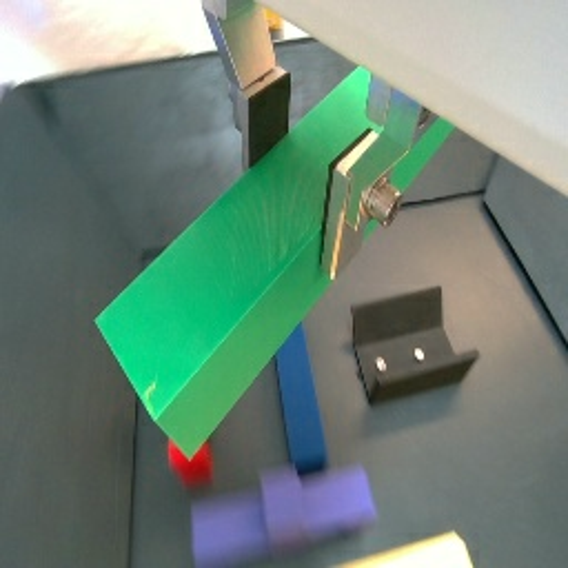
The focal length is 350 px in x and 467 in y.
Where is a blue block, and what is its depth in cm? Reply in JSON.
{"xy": [300, 411], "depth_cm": 37.1}
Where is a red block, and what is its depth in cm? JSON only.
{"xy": [198, 471], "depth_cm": 35.3}
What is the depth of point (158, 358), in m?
0.115
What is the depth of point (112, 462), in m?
0.359
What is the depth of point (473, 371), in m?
0.428
